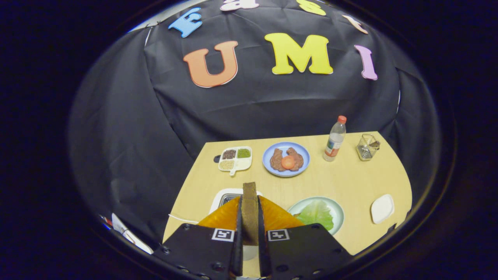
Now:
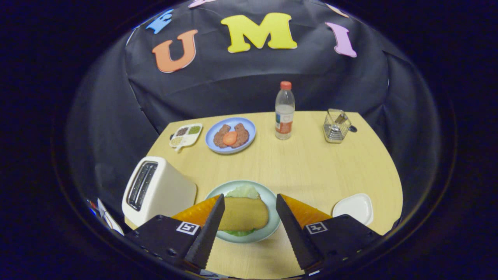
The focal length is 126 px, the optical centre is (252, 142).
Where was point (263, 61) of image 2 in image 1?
[304, 85]
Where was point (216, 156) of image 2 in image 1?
[277, 179]
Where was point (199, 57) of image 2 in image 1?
[241, 74]
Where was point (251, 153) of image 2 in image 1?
[309, 174]
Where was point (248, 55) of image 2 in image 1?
[290, 77]
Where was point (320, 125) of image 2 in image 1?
[354, 146]
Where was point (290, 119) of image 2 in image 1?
[340, 145]
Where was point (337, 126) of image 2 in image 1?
[367, 147]
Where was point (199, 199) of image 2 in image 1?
hidden
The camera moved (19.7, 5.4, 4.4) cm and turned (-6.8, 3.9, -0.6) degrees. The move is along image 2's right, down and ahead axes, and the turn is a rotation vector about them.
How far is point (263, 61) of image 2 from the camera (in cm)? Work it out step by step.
In image 1: (304, 85)
Lens distortion: too large to triangulate
Estimated depth ≈ 50.7 cm
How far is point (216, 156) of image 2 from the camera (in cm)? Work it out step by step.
In image 1: (277, 179)
Lens distortion: too large to triangulate
Estimated depth ≈ 44.1 cm
